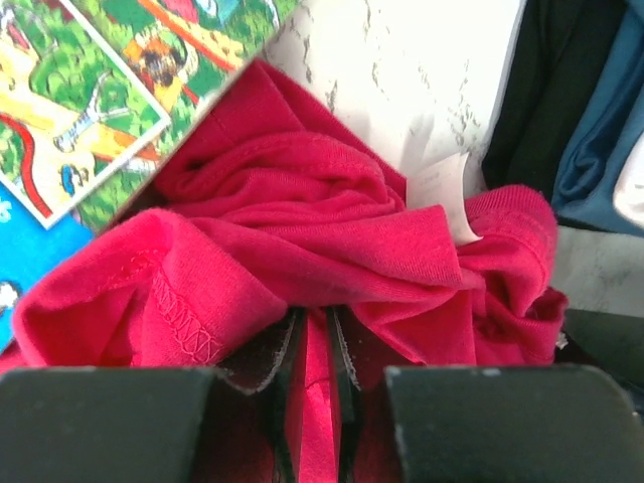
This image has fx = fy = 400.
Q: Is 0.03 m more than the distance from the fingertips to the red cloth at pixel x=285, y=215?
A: No.
